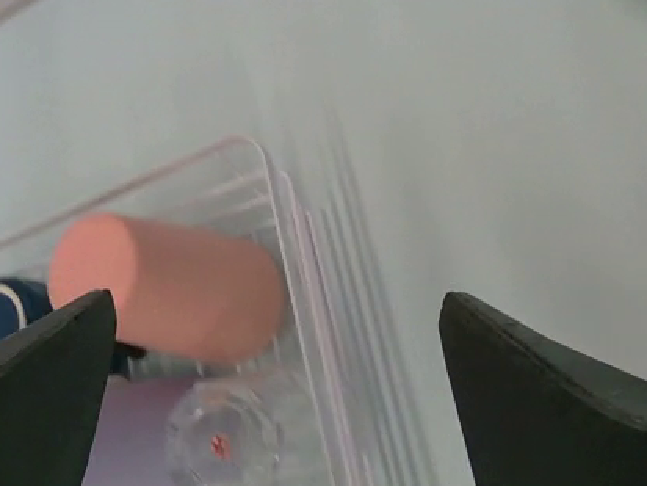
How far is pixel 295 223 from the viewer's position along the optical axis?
41.6cm

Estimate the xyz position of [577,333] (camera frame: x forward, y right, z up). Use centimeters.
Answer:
(34.6, 13.9, -4.9)

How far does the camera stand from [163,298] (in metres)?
0.303

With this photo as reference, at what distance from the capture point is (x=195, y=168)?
0.466m

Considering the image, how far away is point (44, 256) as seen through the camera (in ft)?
1.674

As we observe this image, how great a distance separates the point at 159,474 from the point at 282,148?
0.761 feet

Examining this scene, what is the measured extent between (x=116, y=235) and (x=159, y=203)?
18.8 centimetres

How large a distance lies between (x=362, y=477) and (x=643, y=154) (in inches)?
9.70

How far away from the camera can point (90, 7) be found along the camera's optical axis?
55.2cm

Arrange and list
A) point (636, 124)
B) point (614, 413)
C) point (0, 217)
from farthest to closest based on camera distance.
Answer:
point (0, 217) > point (636, 124) > point (614, 413)

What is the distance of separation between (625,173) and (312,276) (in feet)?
0.638

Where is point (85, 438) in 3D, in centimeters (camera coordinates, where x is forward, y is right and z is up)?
(12.7, -5.1, -4.2)

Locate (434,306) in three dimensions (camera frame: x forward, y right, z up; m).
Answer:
(0.378, 0.067, -0.038)

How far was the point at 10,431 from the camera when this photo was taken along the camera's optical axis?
9.3 centimetres

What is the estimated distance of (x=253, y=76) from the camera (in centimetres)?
46.2

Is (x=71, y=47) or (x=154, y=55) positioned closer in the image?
(x=154, y=55)

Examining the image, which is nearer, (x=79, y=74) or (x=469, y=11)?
(x=469, y=11)

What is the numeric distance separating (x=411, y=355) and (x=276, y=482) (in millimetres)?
127

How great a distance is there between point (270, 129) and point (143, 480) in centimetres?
25.2

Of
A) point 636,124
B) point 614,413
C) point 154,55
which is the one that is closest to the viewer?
point 614,413

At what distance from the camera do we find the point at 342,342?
0.396 meters

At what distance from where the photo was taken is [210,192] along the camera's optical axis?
0.456 meters

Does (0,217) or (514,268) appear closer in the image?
(514,268)
